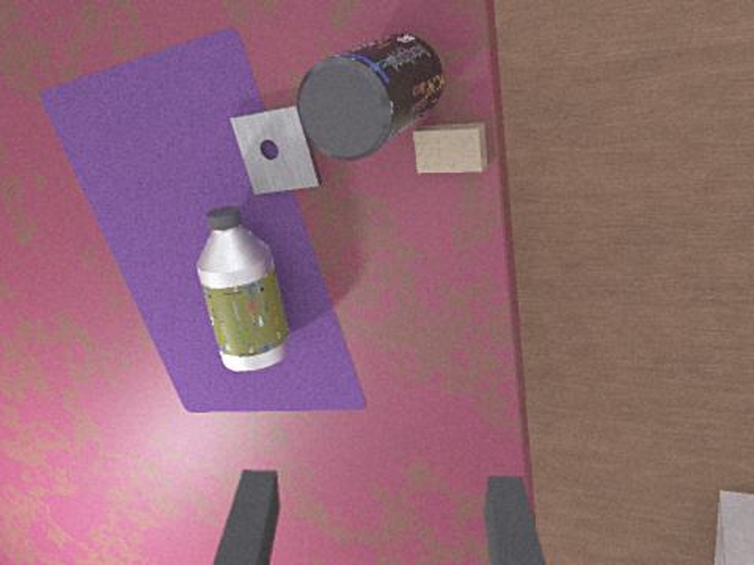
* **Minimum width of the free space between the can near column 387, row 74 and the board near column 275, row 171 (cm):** 6.5
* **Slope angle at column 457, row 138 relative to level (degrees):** 1
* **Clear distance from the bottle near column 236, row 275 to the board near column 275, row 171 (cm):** 1.9
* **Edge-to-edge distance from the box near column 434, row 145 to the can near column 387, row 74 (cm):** 0.6
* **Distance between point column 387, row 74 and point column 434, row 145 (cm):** 11.0
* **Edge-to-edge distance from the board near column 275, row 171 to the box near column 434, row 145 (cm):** 9.8
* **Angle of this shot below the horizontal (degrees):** 55
